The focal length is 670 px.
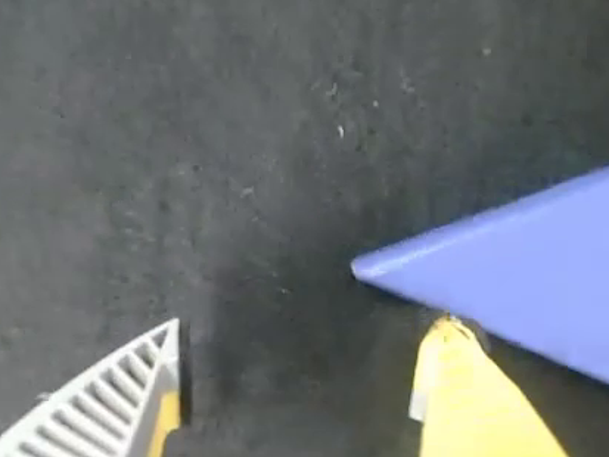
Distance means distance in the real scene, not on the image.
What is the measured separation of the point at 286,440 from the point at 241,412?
1.1 cm

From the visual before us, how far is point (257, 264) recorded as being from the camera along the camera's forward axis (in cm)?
13.0

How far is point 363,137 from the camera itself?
127mm

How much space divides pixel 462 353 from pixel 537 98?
1.84 inches

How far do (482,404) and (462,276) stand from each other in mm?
23

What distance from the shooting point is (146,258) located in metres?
0.131

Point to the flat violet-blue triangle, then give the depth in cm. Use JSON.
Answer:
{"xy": [562, 285], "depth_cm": 12.2}

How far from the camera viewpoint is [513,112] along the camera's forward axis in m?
0.126

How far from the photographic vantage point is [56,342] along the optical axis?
133mm

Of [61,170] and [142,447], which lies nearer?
[142,447]

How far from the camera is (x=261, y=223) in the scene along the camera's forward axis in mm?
129

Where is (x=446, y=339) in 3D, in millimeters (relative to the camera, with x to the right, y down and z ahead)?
(25, 20, 123)

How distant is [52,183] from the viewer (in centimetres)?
12.9

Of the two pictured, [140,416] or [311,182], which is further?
[311,182]

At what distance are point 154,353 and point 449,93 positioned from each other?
0.229 ft

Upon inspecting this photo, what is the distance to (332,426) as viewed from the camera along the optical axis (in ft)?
0.443

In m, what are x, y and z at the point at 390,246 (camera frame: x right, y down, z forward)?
(0.016, 0.003, 0.128)
